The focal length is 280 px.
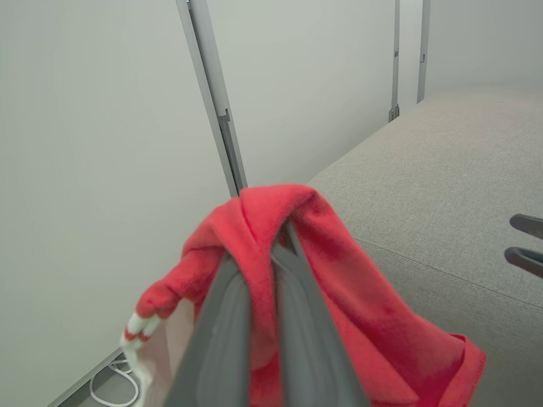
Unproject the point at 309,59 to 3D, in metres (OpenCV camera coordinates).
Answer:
(0.131, -0.493, 0.922)

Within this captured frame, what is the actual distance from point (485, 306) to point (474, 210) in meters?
0.151

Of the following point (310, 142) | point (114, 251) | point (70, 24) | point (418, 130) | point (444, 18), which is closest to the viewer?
point (70, 24)

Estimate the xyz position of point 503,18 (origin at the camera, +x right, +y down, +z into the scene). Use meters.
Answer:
(0.896, -0.714, 0.996)

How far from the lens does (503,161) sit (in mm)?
510

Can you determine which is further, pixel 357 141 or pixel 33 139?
pixel 357 141

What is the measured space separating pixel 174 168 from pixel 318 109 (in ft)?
1.993

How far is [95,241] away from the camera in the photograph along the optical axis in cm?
57.9

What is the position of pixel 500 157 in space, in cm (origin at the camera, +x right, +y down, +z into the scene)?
(44.5, -8.9, 52.2)

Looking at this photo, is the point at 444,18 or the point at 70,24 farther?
the point at 444,18

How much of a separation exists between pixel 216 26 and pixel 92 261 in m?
0.610

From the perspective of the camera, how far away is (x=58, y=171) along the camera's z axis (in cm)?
49.9

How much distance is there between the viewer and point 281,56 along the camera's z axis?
2.714 ft

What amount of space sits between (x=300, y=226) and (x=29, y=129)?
0.566 m

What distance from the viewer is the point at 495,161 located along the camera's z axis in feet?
1.690

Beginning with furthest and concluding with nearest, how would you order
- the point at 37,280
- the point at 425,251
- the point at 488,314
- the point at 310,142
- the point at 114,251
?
the point at 310,142 → the point at 114,251 → the point at 37,280 → the point at 425,251 → the point at 488,314

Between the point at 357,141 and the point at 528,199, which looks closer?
the point at 528,199

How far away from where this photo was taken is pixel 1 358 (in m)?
0.501

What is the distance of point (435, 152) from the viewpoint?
0.587m

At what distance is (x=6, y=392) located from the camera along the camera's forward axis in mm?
518

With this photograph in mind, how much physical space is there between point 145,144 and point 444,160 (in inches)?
24.87

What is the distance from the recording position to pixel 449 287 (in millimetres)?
364

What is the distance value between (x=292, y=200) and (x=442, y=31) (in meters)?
1.565
